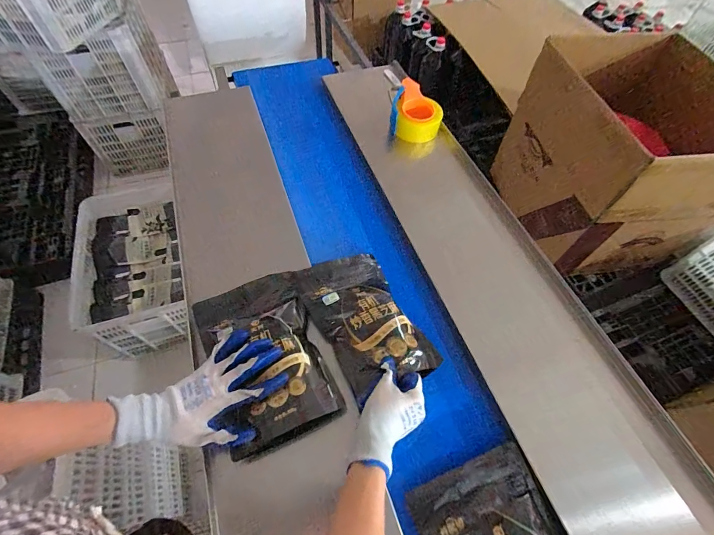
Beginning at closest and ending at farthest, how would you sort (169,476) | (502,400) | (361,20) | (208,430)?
(208,430) < (502,400) < (169,476) < (361,20)

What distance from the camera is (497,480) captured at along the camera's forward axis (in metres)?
0.476

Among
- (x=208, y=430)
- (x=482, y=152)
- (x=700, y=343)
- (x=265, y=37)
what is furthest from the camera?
(x=482, y=152)

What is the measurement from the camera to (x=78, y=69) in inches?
52.70

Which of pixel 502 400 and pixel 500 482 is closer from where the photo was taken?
pixel 500 482

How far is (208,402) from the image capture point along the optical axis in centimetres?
44.9

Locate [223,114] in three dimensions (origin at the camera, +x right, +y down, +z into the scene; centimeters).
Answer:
(-38.6, -44.3, 100.1)

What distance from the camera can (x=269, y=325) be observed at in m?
0.540

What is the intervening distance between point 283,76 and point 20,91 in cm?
154.5

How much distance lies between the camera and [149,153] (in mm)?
1718

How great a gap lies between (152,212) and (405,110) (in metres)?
1.147

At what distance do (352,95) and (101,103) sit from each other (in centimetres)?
121.1

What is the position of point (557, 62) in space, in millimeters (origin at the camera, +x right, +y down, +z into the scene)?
(717, -734, 1235)

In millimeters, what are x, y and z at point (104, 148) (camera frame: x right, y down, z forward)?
(-1204, -567, 1648)

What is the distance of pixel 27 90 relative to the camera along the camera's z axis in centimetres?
163.8

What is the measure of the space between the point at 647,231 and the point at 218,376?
4.621 feet

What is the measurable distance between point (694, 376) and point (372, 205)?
49.39 inches

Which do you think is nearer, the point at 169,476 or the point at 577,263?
the point at 169,476

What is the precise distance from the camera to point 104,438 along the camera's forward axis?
386 millimetres

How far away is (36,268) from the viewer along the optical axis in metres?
1.408

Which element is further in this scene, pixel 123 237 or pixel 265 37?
pixel 265 37

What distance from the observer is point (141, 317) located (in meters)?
1.128

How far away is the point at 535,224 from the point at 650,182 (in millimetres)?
408
